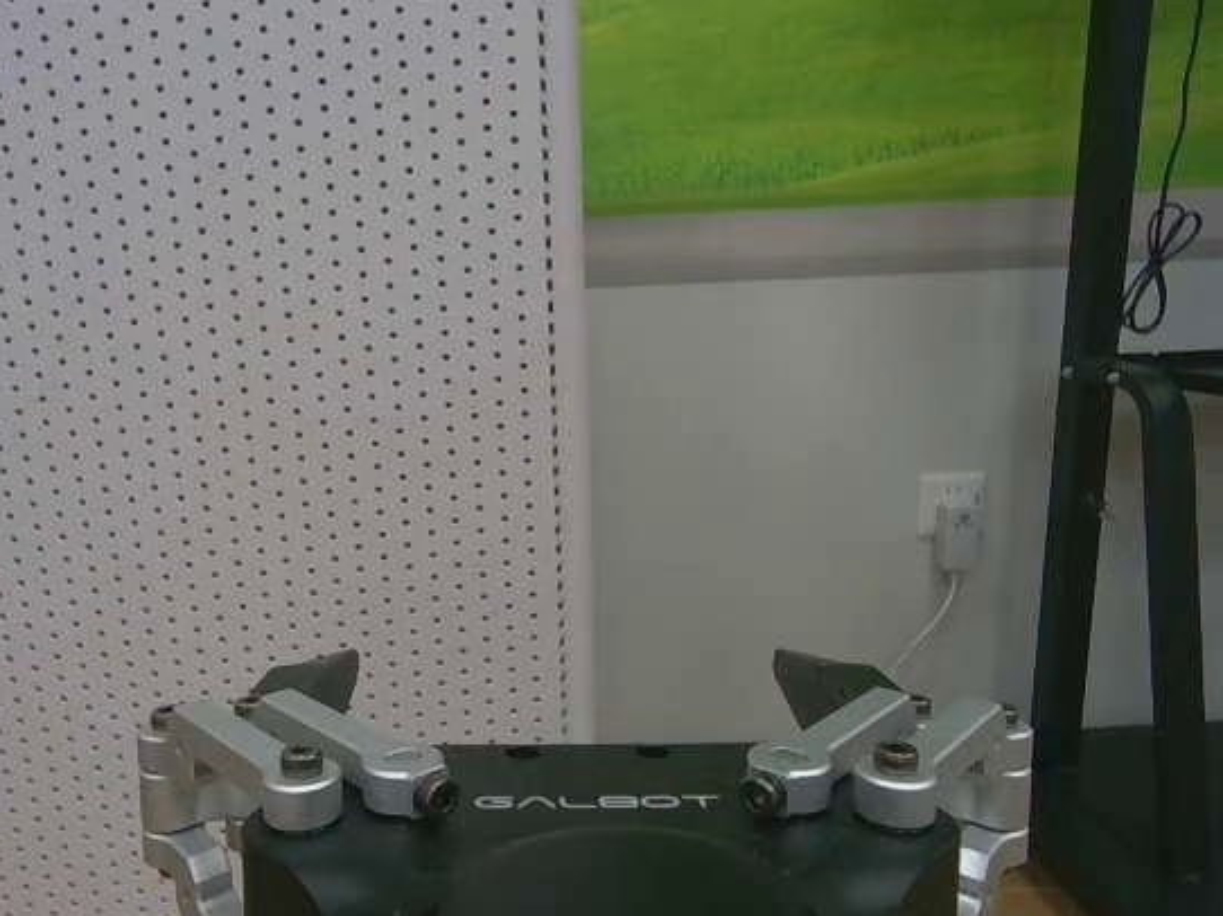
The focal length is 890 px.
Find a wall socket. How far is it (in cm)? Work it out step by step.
Pixel: (962, 486)
Edges: (919, 504), (984, 504)
Span in pixels = 984 - 919 = 65 px
True span ≈ 8.5 cm
Distance from the camera = focal length · true span / span in pixels = 890 · 8.5 / 65 = 116.4 cm
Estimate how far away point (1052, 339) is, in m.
1.120
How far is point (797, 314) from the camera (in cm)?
111.8
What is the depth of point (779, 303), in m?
1.115
